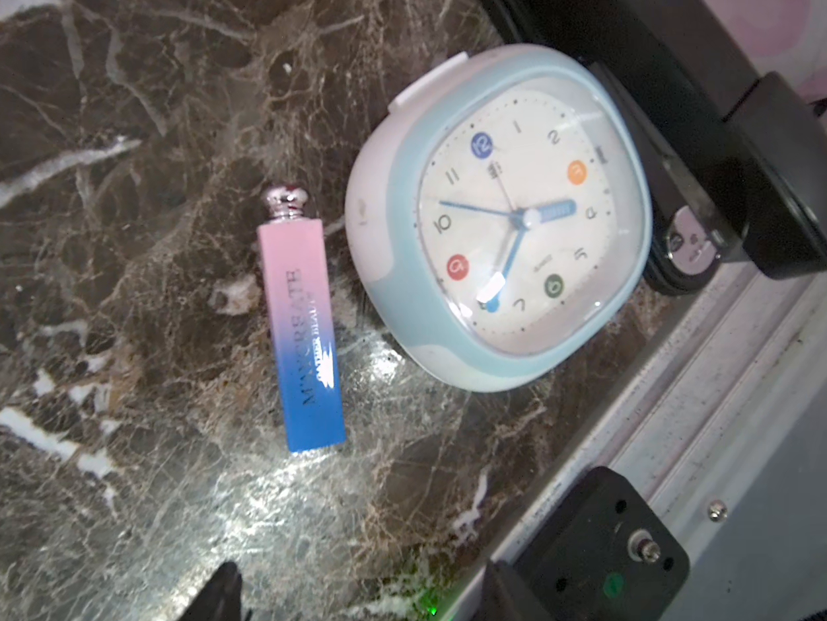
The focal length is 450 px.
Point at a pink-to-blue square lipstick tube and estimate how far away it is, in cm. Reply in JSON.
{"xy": [293, 249], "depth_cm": 13.9}
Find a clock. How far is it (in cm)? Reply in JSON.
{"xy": [500, 216], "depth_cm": 14.7}
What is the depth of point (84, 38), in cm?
13.8
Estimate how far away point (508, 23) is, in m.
0.167
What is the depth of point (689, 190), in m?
0.169
